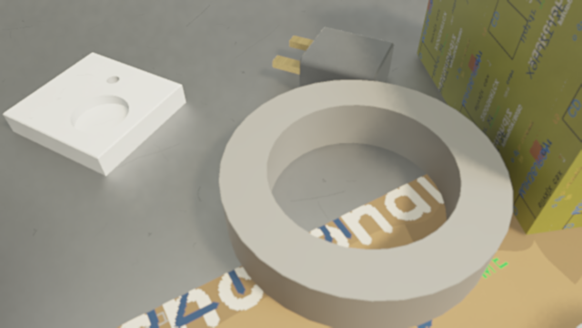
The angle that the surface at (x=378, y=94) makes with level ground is 0 deg.
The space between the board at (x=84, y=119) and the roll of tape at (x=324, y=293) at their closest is 52 millimetres.
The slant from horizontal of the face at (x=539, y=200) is 90 deg.
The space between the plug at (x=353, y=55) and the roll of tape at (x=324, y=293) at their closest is 6 millimetres.
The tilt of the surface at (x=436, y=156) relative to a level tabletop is 90 deg.
